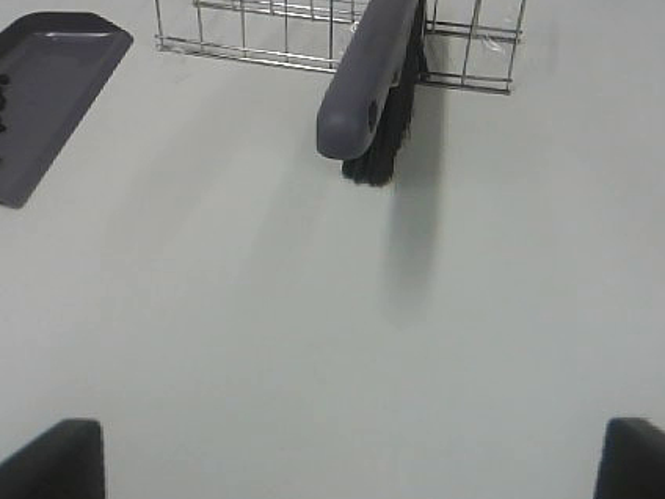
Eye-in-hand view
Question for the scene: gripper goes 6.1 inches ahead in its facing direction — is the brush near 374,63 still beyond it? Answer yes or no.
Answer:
yes
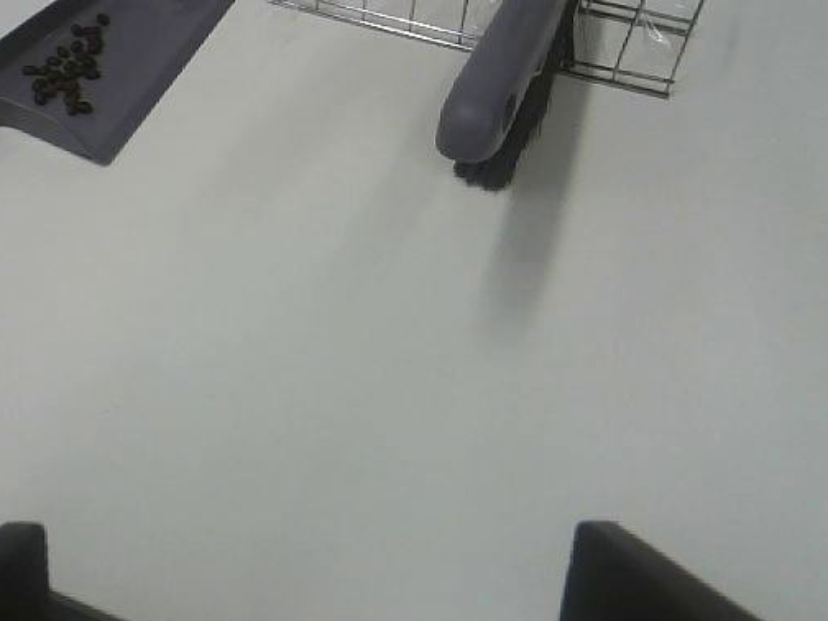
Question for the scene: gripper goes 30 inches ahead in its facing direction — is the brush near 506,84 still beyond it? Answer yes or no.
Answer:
no
